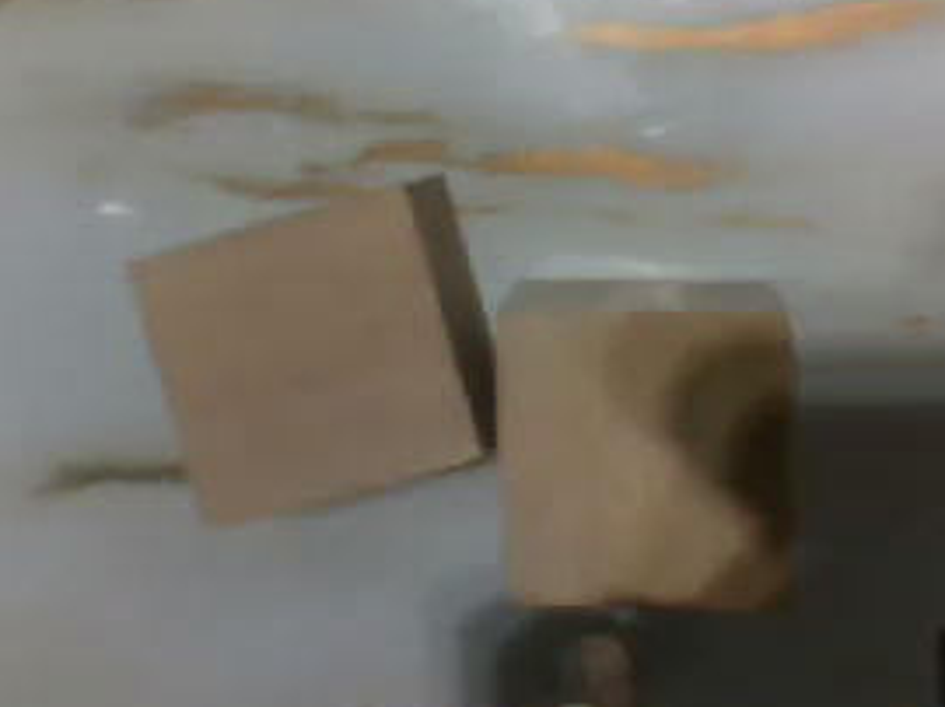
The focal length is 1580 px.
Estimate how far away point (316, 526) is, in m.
0.32
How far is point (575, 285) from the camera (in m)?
0.30
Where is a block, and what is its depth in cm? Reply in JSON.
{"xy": [313, 313], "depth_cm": 26.4}
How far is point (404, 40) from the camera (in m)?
0.31
